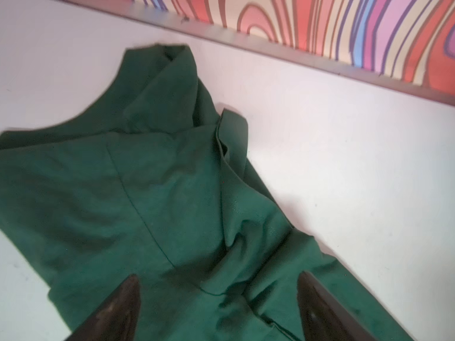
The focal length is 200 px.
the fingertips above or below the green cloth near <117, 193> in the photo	Below.
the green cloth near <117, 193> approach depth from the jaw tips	104mm.
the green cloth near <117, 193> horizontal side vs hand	Left.
